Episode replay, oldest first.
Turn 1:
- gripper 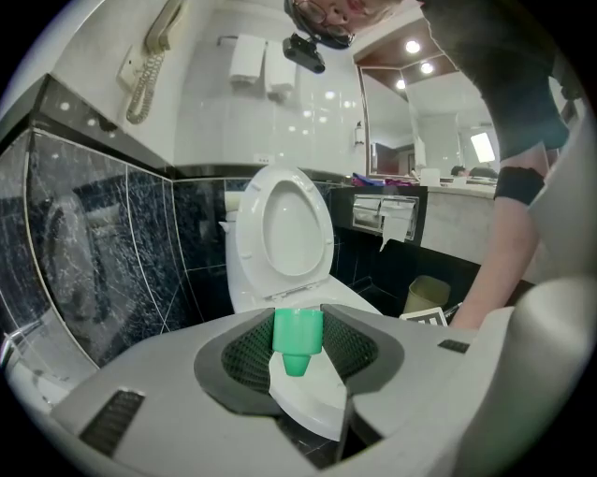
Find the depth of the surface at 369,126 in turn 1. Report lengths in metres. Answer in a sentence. Its depth is about 0.842 m.
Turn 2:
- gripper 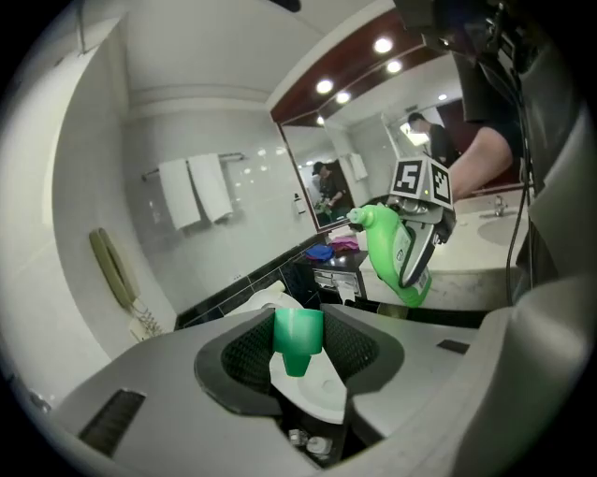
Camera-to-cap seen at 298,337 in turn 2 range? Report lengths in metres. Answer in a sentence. That's 0.092 m.
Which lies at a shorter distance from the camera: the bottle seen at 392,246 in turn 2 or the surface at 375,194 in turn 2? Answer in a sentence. The bottle seen at 392,246 in turn 2 is nearer the lens.
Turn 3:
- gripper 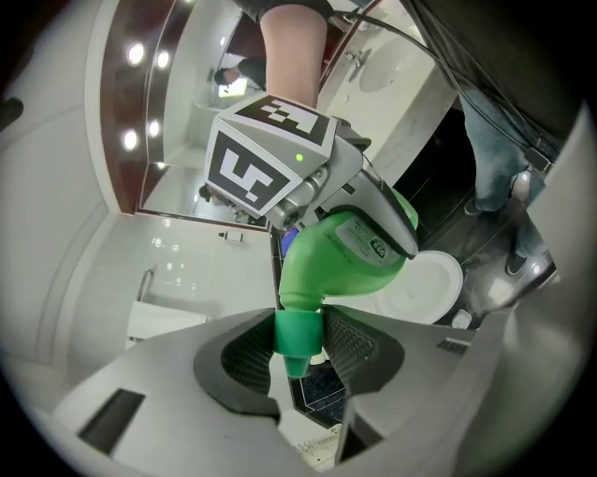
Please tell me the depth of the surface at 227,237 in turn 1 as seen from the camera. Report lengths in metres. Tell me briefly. 0.503 m.
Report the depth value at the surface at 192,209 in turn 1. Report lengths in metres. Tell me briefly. Close to 0.510 m.
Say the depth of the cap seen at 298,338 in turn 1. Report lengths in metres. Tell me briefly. Approximately 0.091 m.
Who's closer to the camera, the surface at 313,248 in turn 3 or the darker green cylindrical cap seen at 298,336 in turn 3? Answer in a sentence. The darker green cylindrical cap seen at 298,336 in turn 3 is closer.
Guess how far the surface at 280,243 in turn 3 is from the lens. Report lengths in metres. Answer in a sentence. It's roughly 1.124 m from the lens.
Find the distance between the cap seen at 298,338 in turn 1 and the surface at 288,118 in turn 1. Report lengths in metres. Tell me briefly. Around 0.866 m, point to point.
